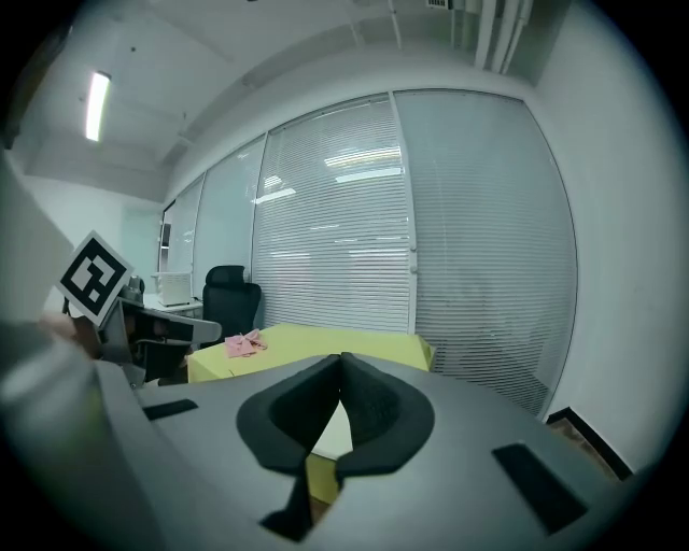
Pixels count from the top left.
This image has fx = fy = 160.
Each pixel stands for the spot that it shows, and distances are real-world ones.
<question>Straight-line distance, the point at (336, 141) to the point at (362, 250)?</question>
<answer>77.7 cm</answer>
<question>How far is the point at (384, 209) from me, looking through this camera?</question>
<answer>80.6 cm</answer>
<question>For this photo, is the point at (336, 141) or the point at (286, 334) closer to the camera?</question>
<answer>The point at (286, 334)</answer>
